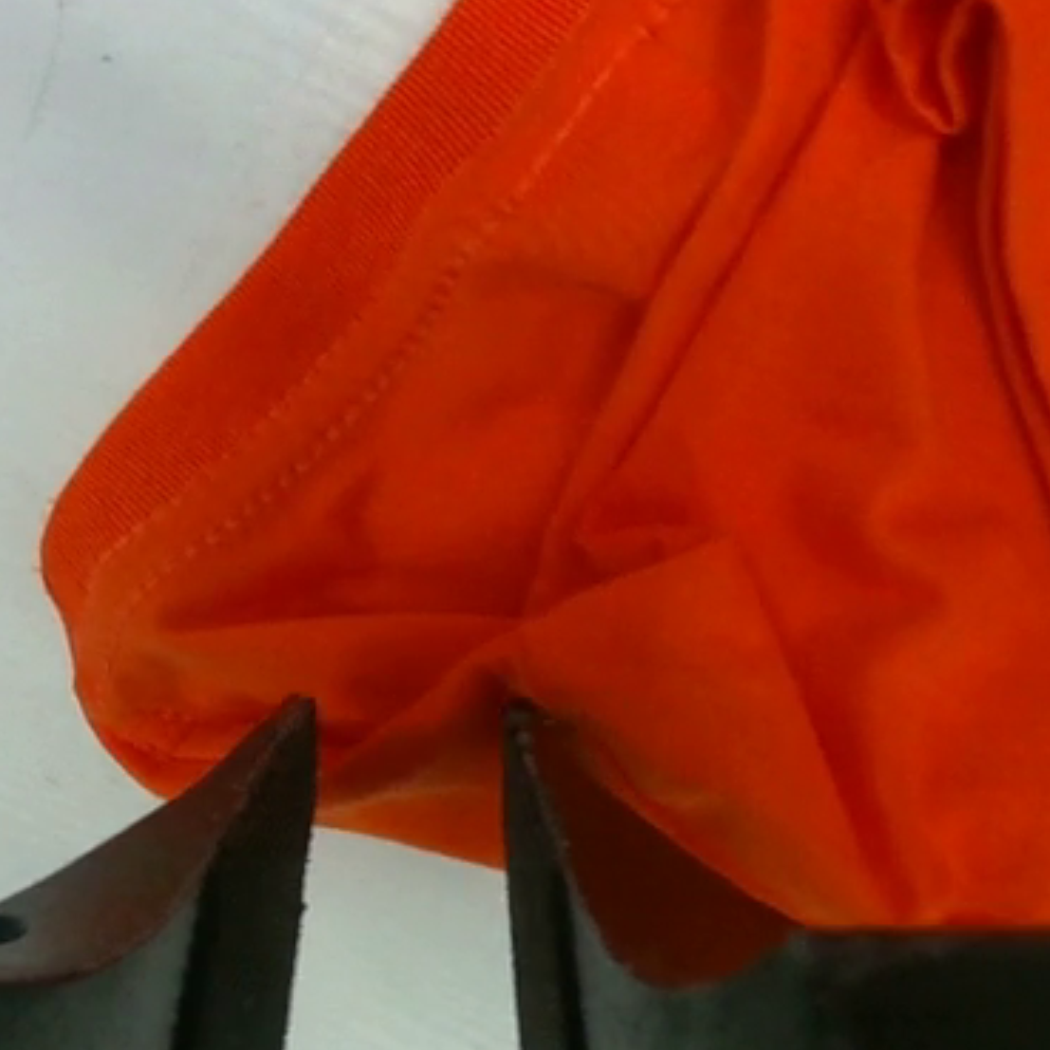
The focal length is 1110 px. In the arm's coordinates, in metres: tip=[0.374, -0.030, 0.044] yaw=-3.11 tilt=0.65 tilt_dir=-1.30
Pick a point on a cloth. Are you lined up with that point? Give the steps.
Cloth: pixel (792, 368)
Going straight down, the gripper lands at: (423, 733)
Error right in the picture ≈ 0.050 m
Error up in the picture ≈ 0.053 m
Picture right, in the arm's axes = (cos(yaw), sin(yaw)) = (cos(-3.11), sin(-3.11)) = (-1.000, -0.032)
Picture up, in the arm's axes = (-sin(yaw), cos(yaw)) = (0.032, -1.000)
Move = error right × picture right + error up × picture up = 0.050 × (-1.000, -0.032) + 0.053 × (0.032, -1.000) = (-0.048, -0.055) m
Target = tip + move = (0.374, -0.030) + (-0.048, -0.055) = (0.326, -0.085) m
Distance to move = √((-0.048)² + (-0.055)²) = 0.073 m
Lined up (within 0.02 m)? 0.073 ≥ 0.02, so no
